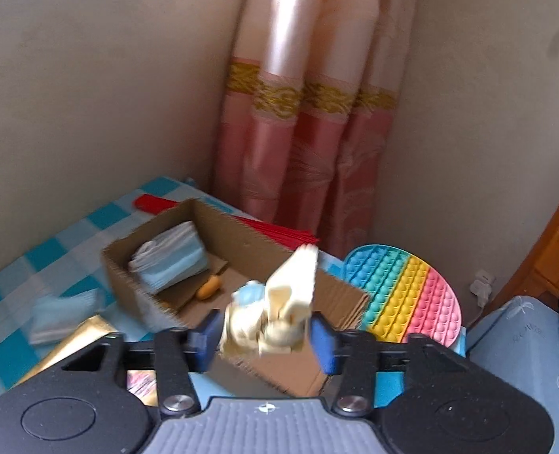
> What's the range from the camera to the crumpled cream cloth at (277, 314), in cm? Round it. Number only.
12
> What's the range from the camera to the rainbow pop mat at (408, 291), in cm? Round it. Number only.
38
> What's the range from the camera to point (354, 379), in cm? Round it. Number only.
7
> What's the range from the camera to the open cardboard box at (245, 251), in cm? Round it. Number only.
32
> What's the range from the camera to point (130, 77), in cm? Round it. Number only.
34
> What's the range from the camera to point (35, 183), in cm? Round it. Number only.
27
